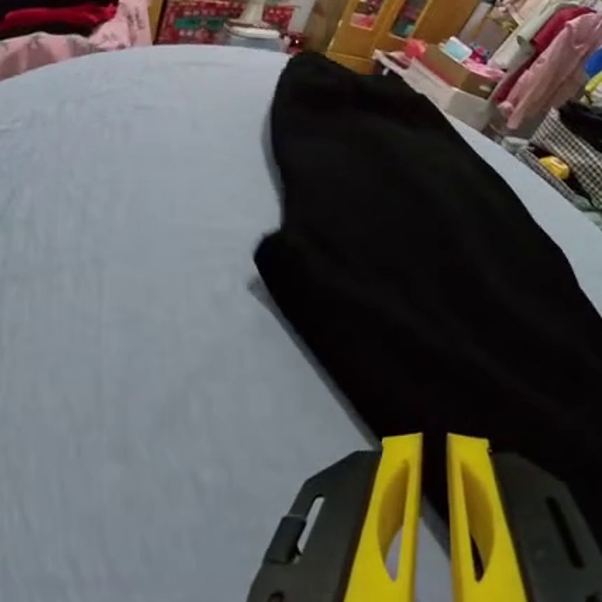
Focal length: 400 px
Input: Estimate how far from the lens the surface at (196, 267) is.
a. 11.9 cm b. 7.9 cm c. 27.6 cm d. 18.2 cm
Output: c.
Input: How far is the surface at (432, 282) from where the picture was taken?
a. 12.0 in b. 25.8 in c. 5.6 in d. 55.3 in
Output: a.
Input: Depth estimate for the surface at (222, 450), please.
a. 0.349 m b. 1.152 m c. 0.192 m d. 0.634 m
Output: c.
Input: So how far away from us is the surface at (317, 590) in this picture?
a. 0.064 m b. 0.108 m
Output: a.
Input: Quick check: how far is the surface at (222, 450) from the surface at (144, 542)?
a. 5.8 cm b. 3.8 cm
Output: a.
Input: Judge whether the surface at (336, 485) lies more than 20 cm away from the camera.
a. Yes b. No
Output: b.
